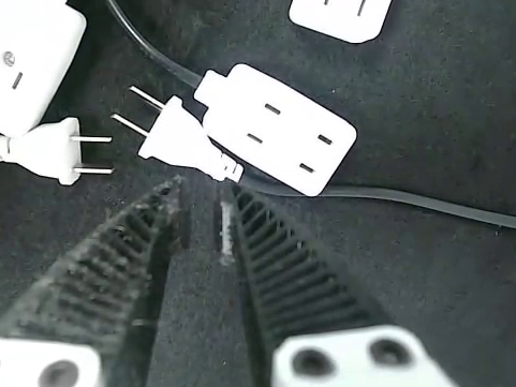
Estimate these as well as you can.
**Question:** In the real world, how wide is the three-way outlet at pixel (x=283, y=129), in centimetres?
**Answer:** 3.0 cm

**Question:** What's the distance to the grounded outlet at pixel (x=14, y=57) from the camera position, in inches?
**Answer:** 6.5 in

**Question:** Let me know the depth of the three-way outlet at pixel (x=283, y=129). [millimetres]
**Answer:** 169 mm

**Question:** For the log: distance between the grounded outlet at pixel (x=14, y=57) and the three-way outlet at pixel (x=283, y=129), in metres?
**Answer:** 0.095 m

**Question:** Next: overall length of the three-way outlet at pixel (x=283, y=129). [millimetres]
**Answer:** 56 mm

